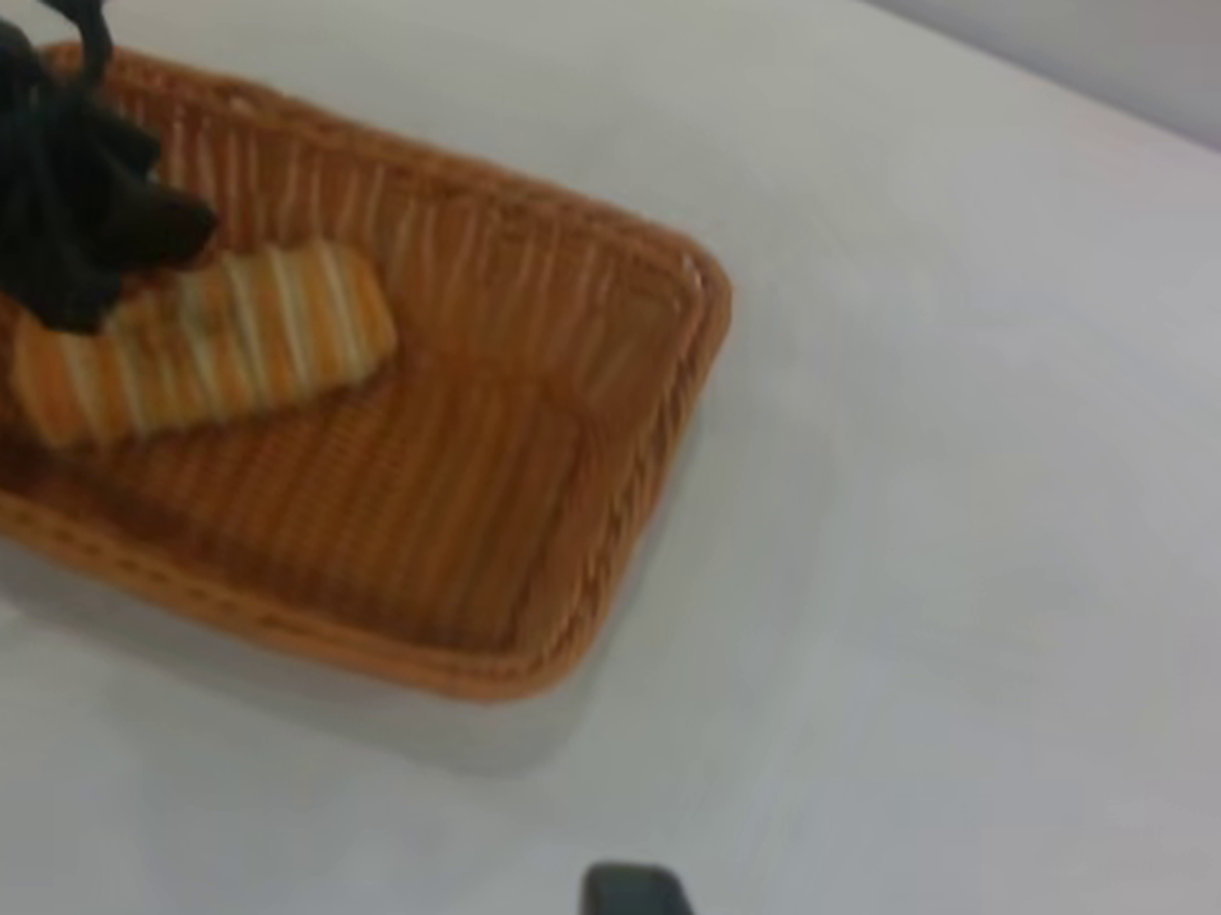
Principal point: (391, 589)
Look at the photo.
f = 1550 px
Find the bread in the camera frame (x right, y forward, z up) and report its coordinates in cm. -4.9, 58.7, 9.7
